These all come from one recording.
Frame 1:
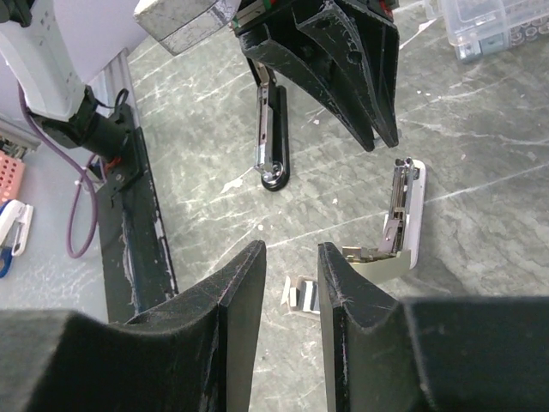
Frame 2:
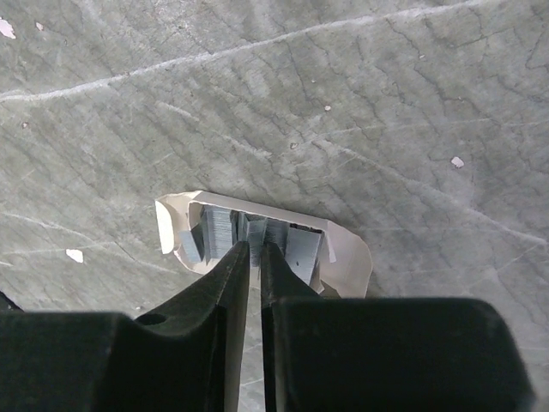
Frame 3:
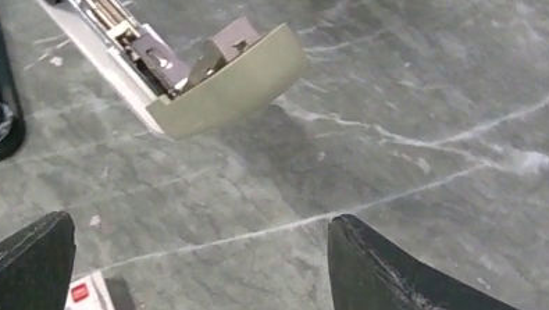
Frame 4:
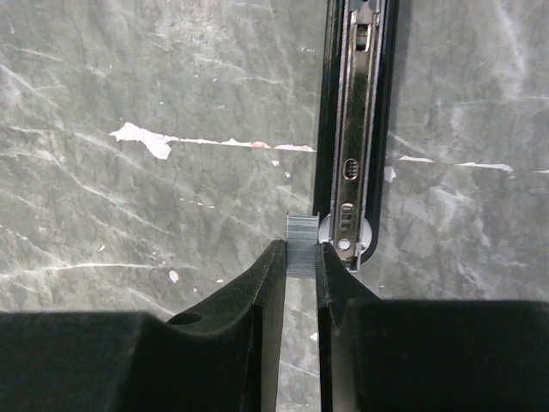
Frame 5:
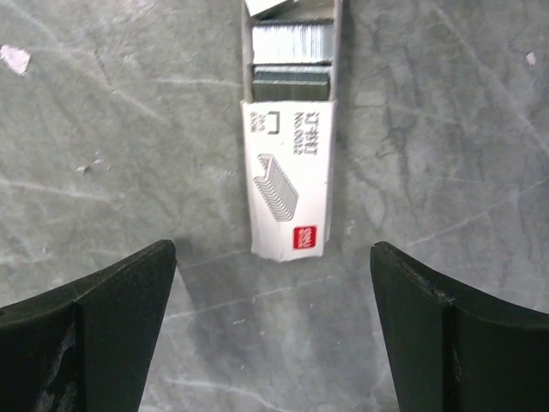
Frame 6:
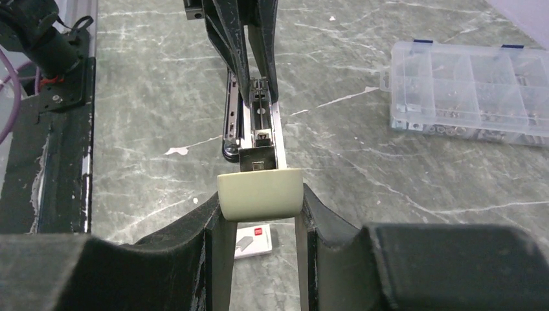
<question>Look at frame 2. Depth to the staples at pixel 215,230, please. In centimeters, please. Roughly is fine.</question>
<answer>about 15 cm</answer>
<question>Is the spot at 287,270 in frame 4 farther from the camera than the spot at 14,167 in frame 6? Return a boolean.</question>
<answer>false</answer>
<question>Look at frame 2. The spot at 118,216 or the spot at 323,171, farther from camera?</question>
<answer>the spot at 118,216</answer>
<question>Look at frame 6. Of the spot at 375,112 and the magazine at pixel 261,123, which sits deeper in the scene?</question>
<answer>the spot at 375,112</answer>
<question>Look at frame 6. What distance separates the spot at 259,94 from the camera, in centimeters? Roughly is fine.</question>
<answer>about 22 cm</answer>
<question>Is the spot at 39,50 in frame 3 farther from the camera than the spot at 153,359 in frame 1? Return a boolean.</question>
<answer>true</answer>
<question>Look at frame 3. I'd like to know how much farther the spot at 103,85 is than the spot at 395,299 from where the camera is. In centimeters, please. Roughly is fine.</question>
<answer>about 27 cm</answer>
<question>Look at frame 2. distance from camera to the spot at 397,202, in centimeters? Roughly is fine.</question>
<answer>about 14 cm</answer>
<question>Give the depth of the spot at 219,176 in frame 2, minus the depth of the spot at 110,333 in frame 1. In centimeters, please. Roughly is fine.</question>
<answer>11 cm</answer>
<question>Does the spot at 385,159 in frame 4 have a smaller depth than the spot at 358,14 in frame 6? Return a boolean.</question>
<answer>true</answer>
